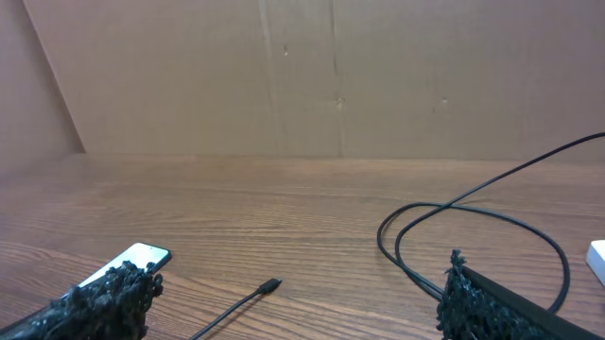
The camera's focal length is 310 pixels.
Which lies at a shorter distance from the camera: pixel <21, 309> or the spot at <331, 76>? Return JSON.
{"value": "pixel <21, 309>"}
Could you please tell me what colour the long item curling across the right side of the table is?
It is black.
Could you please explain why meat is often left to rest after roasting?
Resting lets the juices settle back through the meat, so it stays moister when it is carved.
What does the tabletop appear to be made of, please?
Wood, or a wood-look material.
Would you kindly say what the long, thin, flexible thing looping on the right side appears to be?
It appears to be a cable.
